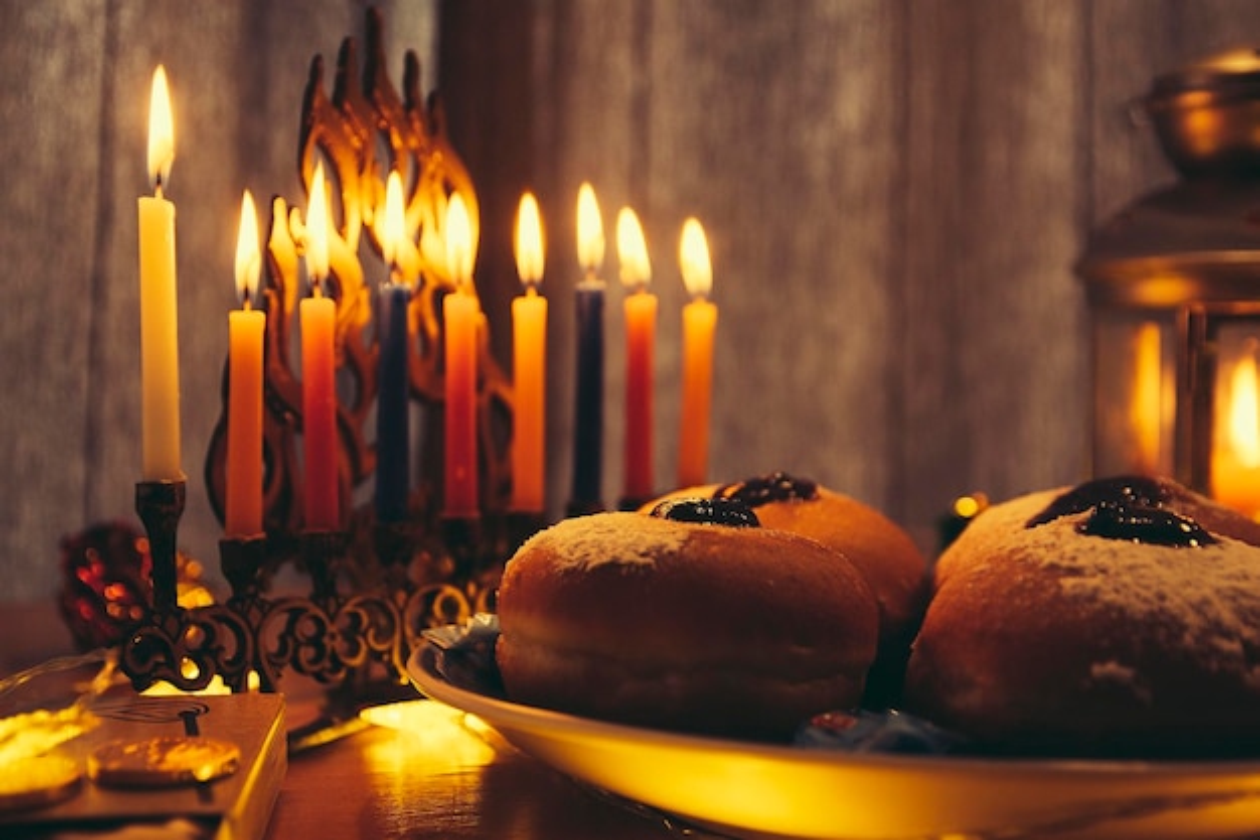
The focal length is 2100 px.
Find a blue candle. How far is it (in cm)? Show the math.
Location: (393, 369)
Opposite edges: (393, 172), (393, 518)
Apparent span = 518 - 172 = 346 px
True span ≈ 11.3 cm
Distance from the camera = focal length * true span / apparent span = 2100 * 11.3 / 346 = 68.6 cm
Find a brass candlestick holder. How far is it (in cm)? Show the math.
Location: (365, 552)
Opposite edges: (310, 673), (413, 57)
Apparent span = sqrt((413 - 310)^2 + (673 - 57)^2) = 625 px
True span ≈ 20.9 cm
Distance from the camera = focal length * true span / apparent span = 2100 * 20.9 / 625 = 70.2 cm
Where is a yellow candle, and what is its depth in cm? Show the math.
Location: (160, 301)
Opposite edges: (160, 67), (160, 478)
Apparent span = 478 - 67 = 411 px
True span ≈ 12.0 cm
Distance from the camera = focal length * true span / apparent span = 2100 * 12.0 / 411 = 61.3 cm
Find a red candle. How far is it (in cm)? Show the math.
Location: (321, 371)
Opposite edges: (317, 166), (321, 528)
Apparent span = sqrt((321 - 317)^2 + (528 - 166)^2) = 362 px
True span ≈ 11.4 cm
Distance from the camera = focal length * true span / apparent span = 2100 * 11.4 / 362 = 66.1 cm
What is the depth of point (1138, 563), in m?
0.518
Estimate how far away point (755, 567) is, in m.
0.528
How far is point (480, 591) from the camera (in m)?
0.702
